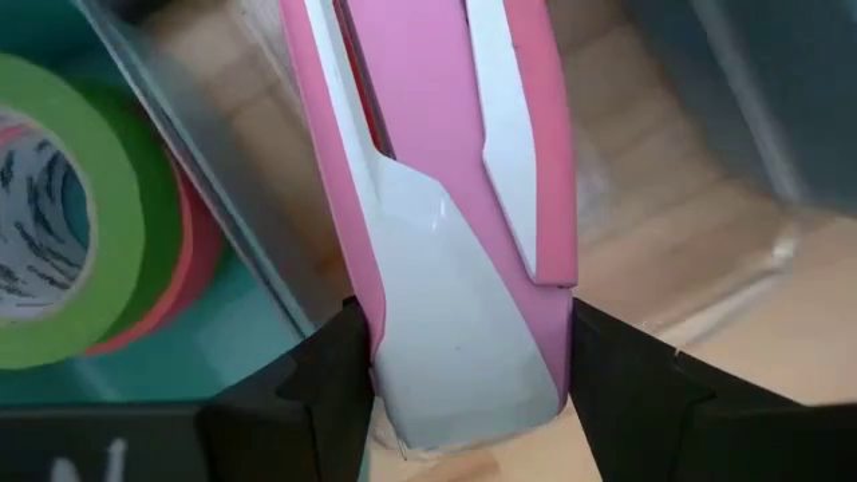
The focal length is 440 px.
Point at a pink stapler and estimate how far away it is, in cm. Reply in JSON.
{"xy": [442, 229], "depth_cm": 8.0}
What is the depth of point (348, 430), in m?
0.08
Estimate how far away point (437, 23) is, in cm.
7.8
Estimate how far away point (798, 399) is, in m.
0.24
